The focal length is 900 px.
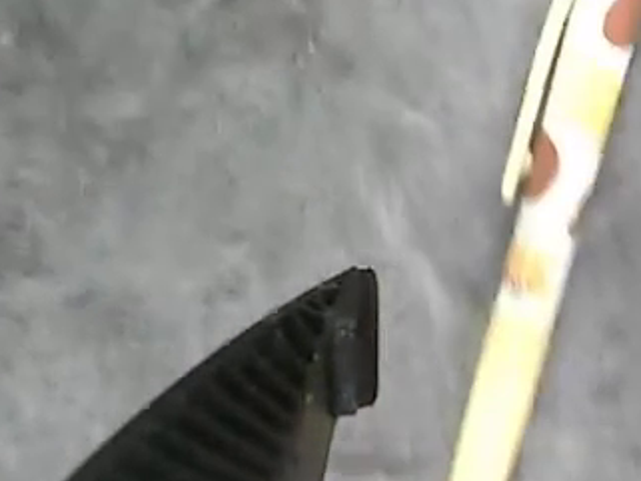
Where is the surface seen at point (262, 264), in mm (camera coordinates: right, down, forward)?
(-10, 4, 162)

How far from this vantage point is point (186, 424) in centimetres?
10.0

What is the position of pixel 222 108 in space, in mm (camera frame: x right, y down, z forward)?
(-16, -22, 152)

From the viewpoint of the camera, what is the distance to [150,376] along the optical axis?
17.3cm

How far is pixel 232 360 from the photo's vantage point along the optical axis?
109 millimetres

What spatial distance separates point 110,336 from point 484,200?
7.1 cm

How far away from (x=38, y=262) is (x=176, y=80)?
0.135 ft

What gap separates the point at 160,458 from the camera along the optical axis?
0.10 m

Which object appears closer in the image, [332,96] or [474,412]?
[332,96]

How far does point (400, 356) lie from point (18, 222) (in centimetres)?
7.0

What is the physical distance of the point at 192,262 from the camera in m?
0.16

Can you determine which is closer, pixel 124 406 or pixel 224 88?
pixel 224 88

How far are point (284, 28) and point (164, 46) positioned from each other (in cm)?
1.9

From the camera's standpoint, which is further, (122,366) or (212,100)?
(122,366)

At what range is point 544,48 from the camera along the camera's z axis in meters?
0.14

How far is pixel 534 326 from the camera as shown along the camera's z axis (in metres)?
0.16

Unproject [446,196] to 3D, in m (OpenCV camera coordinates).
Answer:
(0.021, -0.007, 0.154)

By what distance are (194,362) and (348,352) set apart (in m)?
0.06

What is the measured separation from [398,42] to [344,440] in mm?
77

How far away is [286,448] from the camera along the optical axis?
98mm

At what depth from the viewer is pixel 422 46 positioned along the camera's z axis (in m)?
0.14
